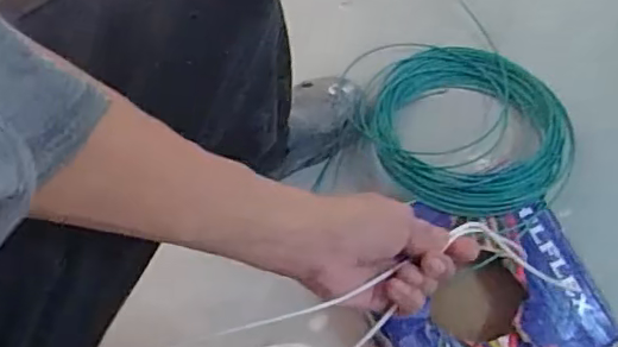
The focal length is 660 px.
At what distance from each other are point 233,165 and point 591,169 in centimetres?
72.6

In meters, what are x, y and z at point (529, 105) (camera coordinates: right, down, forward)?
(0.319, -0.099, 0.956)

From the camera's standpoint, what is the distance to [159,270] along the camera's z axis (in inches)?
32.44

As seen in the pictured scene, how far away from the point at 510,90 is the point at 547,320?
1.105 feet

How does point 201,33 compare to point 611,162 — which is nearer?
point 201,33

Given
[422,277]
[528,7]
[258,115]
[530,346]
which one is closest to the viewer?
[422,277]

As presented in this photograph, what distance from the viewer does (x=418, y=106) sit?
38.23 inches

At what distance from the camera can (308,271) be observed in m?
0.427

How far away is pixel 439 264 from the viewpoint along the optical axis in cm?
48.0

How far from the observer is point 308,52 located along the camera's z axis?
3.303 feet

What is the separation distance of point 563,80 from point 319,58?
1.241 feet

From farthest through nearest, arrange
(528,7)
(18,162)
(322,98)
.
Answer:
(528,7) → (322,98) → (18,162)

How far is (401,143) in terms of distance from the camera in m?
0.910

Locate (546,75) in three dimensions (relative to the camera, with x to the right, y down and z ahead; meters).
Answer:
(0.368, -0.152, 1.025)

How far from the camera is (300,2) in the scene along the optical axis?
3.494 feet

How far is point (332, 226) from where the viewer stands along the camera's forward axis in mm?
423

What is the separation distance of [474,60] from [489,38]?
0.056 m

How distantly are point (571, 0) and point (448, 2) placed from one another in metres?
0.192

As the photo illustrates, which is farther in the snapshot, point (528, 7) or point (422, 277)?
point (528, 7)

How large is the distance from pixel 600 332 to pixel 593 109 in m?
0.345

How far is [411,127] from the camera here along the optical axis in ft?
3.071

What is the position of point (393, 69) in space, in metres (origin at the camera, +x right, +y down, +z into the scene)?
(0.129, -0.158, 1.007)

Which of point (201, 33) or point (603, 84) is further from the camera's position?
point (603, 84)
